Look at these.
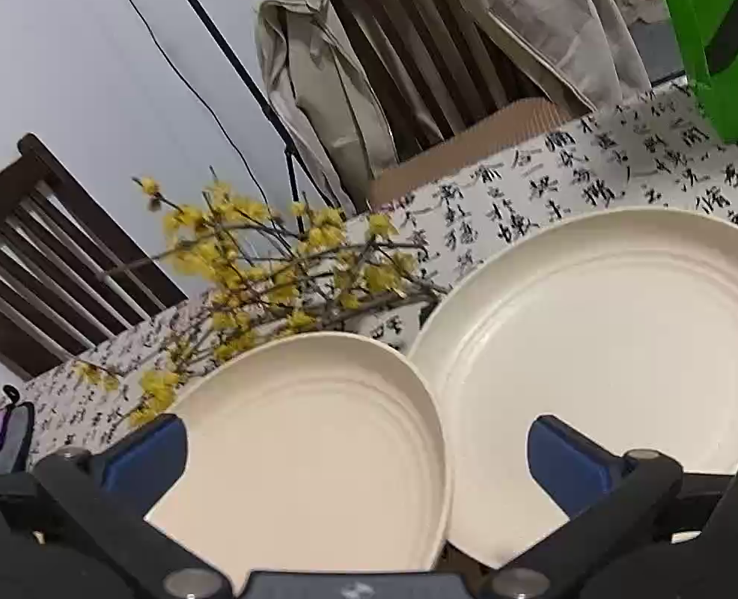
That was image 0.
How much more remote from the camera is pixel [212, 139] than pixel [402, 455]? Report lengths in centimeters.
140 centimetres
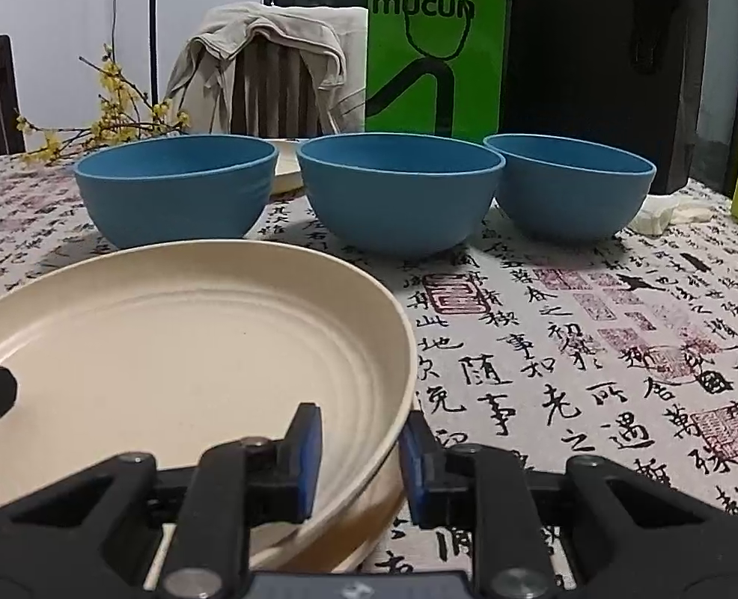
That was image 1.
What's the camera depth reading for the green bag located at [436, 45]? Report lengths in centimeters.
64 centimetres
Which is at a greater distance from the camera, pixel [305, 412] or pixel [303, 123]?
pixel [303, 123]
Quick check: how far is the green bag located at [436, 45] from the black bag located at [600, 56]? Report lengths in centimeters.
21 centimetres
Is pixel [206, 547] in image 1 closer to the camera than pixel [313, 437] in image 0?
yes
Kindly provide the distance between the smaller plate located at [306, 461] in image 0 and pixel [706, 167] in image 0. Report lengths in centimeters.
30 centimetres
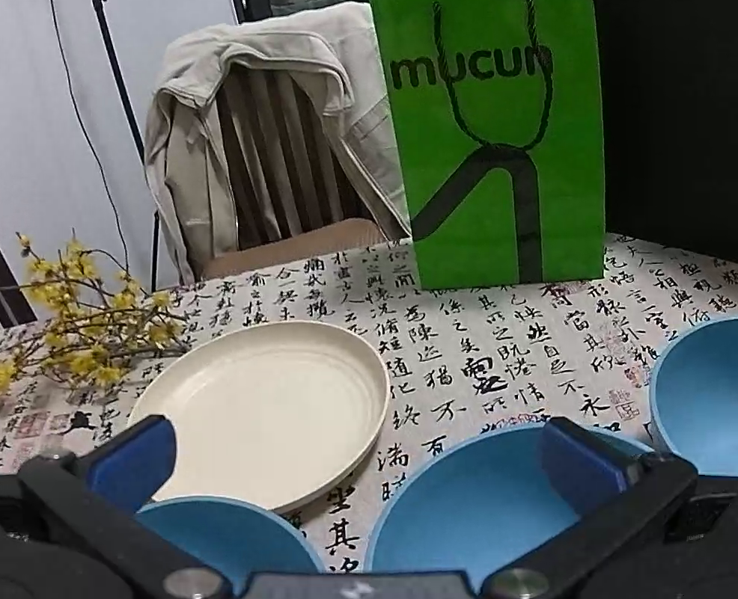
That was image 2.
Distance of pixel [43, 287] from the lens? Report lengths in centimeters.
41 centimetres
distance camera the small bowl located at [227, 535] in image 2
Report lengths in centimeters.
26 centimetres
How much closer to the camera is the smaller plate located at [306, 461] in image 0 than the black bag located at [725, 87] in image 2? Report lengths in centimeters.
12 centimetres
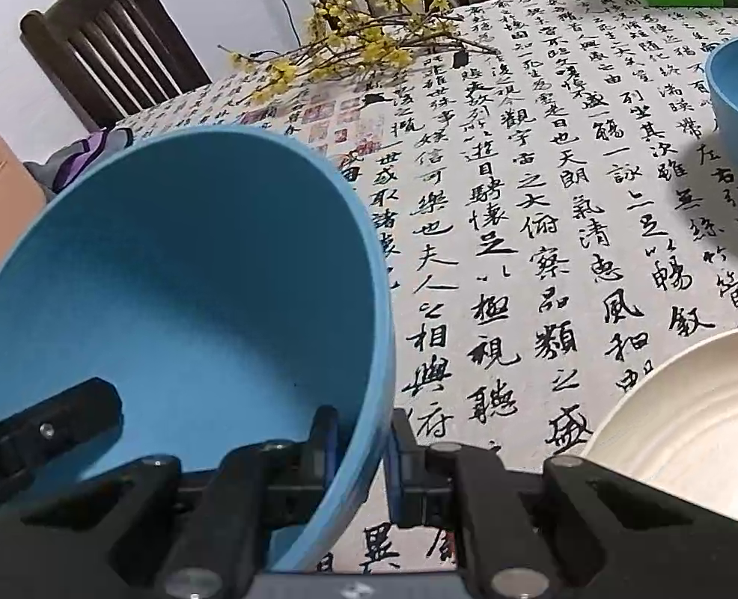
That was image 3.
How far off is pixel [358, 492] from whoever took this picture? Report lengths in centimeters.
10 centimetres
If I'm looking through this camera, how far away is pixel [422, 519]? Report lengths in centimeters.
9 centimetres
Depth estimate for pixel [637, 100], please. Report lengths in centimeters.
40 centimetres
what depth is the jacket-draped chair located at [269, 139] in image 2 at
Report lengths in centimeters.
116 centimetres
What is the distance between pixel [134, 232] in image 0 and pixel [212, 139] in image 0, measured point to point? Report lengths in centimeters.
58 centimetres
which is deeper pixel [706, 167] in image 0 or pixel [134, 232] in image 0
pixel [134, 232] in image 0
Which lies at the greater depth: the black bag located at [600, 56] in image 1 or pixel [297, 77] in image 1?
pixel [297, 77] in image 1
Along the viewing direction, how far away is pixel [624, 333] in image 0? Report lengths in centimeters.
26 centimetres
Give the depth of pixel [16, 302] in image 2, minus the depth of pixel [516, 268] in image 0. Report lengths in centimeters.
78 centimetres
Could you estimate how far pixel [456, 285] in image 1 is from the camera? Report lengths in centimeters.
36 centimetres
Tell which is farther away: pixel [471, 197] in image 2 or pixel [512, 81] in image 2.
pixel [471, 197] in image 2
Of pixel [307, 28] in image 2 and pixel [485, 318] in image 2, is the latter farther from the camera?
no
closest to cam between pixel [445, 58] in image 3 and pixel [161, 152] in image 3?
pixel [161, 152] in image 3
